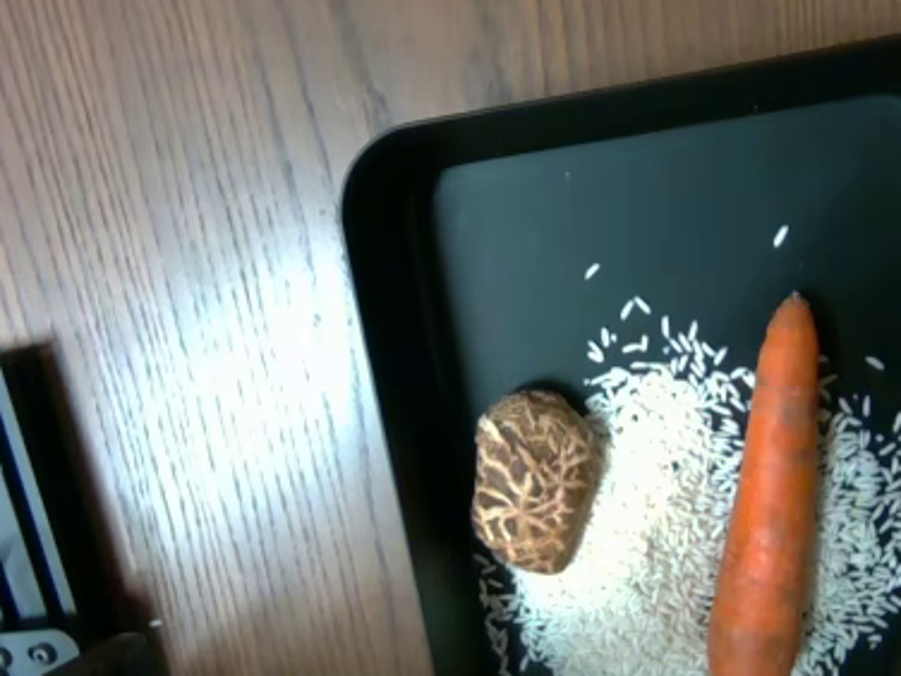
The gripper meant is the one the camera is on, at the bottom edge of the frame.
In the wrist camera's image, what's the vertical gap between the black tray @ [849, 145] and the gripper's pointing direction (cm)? 3.7 up
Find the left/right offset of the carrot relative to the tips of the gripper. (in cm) 7.7 to the right
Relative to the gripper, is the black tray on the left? no
